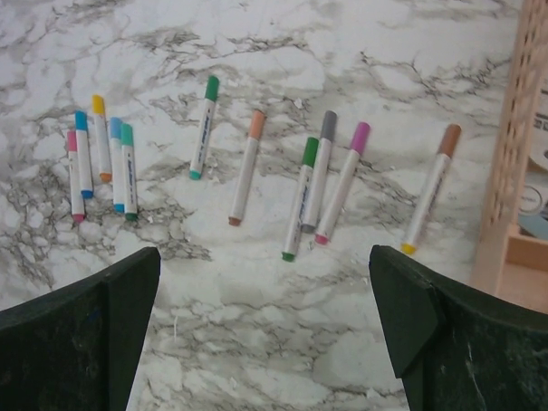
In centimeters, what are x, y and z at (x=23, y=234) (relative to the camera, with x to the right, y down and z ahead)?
(-31.8, 3.6, 45.3)

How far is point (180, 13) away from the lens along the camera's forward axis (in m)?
0.467

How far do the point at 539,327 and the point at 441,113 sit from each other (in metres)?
0.306

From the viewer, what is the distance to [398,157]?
1.082 ft

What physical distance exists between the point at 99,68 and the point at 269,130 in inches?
10.98

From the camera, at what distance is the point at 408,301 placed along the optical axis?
0.353 feet

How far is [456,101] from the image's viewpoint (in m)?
0.327

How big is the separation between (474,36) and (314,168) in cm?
20.0

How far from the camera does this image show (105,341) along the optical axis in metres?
0.101

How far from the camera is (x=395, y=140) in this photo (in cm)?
33.5

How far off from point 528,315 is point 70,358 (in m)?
0.104

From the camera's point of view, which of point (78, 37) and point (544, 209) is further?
point (78, 37)

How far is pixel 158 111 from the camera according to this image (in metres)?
0.435

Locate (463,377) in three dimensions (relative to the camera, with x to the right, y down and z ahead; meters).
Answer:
(0.042, 0.038, 0.077)

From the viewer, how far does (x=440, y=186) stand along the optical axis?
12.25 inches

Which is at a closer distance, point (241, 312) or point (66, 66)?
point (241, 312)

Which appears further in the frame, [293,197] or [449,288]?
[293,197]

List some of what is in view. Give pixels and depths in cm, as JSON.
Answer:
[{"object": "brown-capped pen", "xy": [430, 189], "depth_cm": 31.0}, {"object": "green-capped pen", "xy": [204, 126], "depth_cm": 39.7}]
